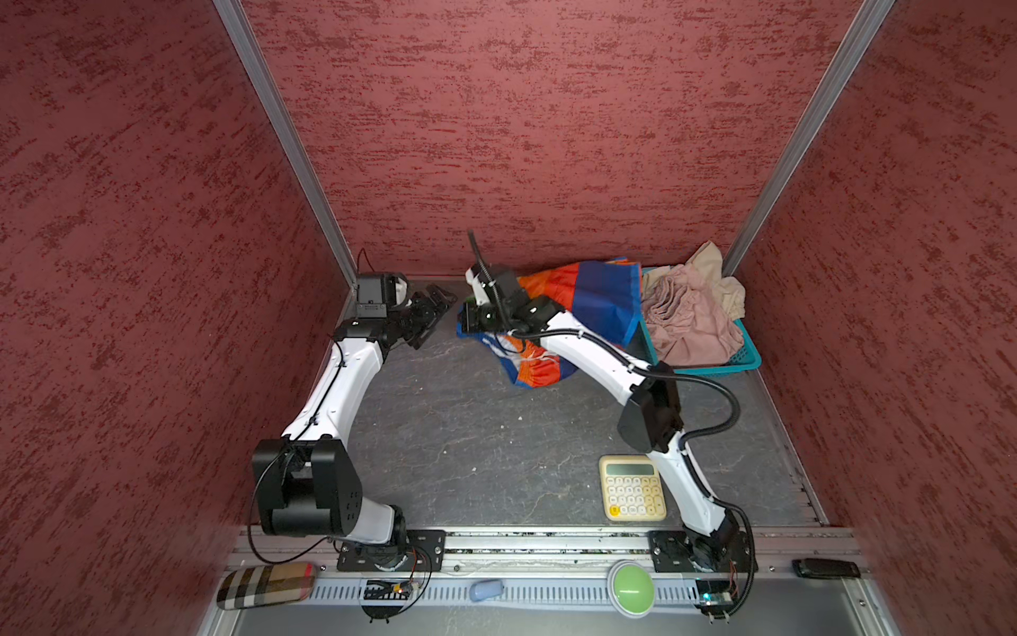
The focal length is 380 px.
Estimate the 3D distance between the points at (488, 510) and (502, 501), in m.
0.034
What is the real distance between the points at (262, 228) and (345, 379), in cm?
54.0
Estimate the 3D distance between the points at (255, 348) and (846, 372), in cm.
124.4
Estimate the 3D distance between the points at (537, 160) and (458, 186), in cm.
21.9
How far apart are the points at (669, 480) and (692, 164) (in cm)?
77.1
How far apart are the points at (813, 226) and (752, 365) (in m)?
0.354
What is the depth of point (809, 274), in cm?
90.8
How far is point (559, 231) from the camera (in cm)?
113.9
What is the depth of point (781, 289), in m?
1.009
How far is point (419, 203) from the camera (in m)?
1.064
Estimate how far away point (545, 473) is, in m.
0.857
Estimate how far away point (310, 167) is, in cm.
98.1
